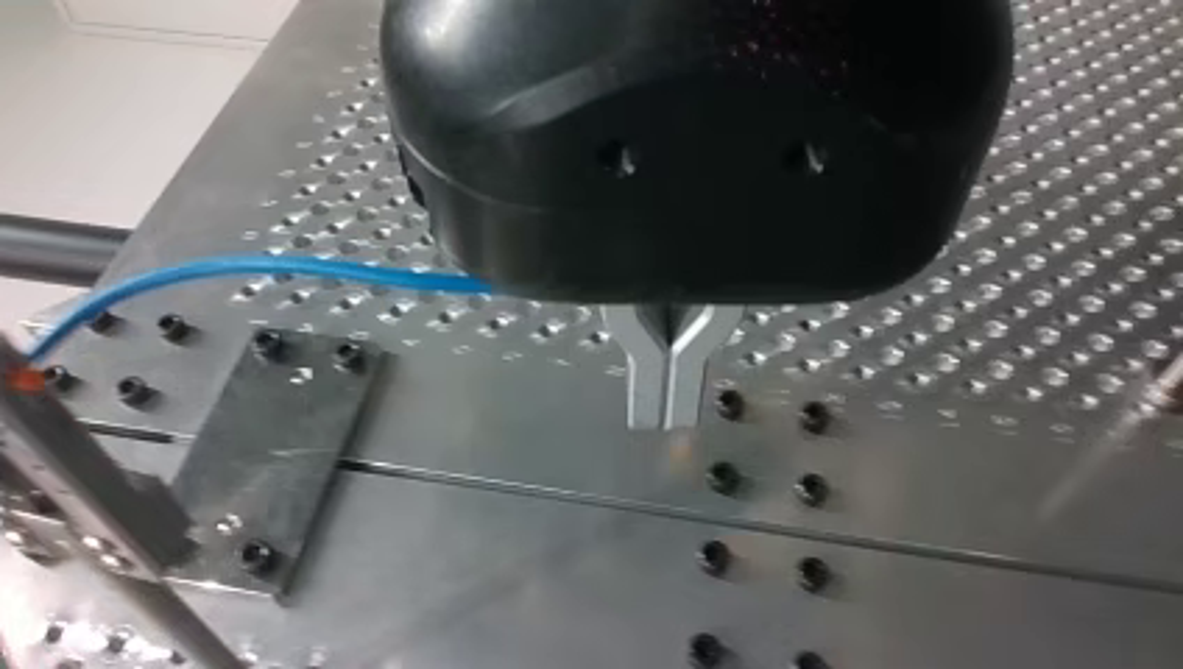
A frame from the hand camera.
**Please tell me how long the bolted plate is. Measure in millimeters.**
95

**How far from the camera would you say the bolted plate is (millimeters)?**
290

